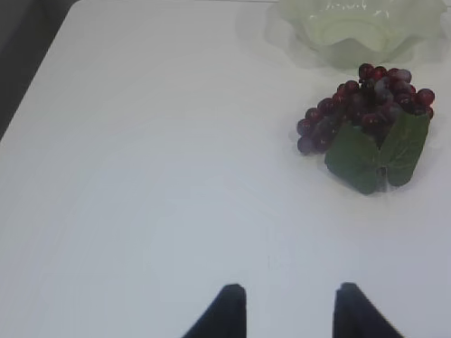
- Relative to my fingertips, how far to the side is the grape near [371, 108]? No need to be exact.
- Approximately 9 cm to the right.
- Tell me whether the jaws would still fall short of the grape near [371, 108] once pushed 20 cm along their axis. Write 1 for yes and 0 for no.
- 1
